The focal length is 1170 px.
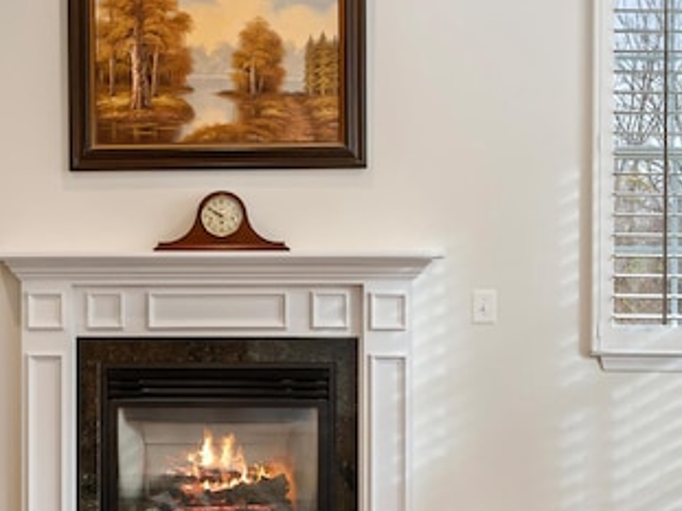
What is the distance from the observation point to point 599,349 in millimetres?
4469

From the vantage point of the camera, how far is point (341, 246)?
4402mm

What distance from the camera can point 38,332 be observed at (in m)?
4.23

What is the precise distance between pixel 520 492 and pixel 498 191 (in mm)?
1126

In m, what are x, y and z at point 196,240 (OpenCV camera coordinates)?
(-0.53, -0.06, 4.29)

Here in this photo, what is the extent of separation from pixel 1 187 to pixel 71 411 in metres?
0.87

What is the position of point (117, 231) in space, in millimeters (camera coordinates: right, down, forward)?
(-835, -90, 4333)

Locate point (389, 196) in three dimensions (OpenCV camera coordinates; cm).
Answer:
(18, -22, 443)

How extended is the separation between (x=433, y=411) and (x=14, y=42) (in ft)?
6.83

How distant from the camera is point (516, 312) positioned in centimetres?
449

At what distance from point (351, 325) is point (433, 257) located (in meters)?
0.39

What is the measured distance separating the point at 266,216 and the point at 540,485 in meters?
1.44

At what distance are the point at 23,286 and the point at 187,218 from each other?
2.16 feet

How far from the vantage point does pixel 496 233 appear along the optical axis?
448cm

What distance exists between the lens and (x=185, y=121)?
4.35 m

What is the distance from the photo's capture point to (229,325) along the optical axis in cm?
430

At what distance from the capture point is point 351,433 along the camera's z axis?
4.37m

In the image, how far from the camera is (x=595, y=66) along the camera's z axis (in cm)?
449
